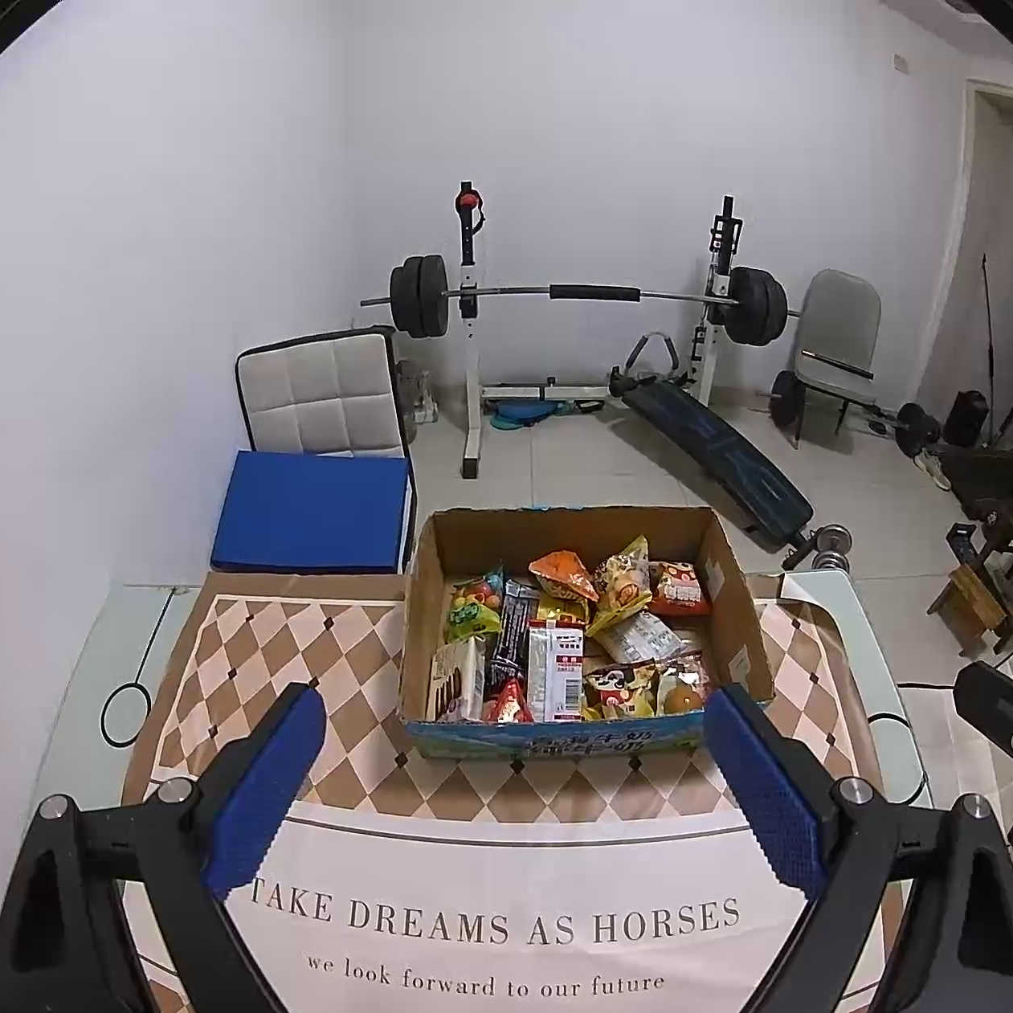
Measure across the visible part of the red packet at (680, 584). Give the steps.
Real size ≈ 6.3 cm
Endpoints: (680, 563), (680, 618)
Size in the image = 618 - 563 = 55 px
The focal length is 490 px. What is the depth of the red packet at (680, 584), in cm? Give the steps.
Distance from the camera = focal length · real size / size in the image = 490 · 6.3 / 55 = 56.1 cm
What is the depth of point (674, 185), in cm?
152.0
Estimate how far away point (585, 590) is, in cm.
52.6
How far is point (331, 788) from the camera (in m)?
0.436
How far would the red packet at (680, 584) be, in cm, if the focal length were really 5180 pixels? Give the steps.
Distance from the camera = focal length · real size / size in the image = 5180 · 6.3 / 55 = 593.3 cm
